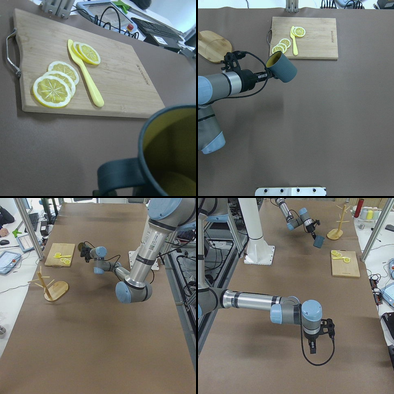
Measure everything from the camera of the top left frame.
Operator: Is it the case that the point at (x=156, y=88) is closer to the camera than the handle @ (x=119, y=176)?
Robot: no
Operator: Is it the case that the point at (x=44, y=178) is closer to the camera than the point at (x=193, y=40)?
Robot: yes
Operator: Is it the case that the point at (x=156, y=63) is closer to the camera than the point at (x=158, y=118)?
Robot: no
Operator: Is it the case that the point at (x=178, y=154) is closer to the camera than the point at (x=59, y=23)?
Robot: yes
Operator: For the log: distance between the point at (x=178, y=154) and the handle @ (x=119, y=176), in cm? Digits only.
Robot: 7.0
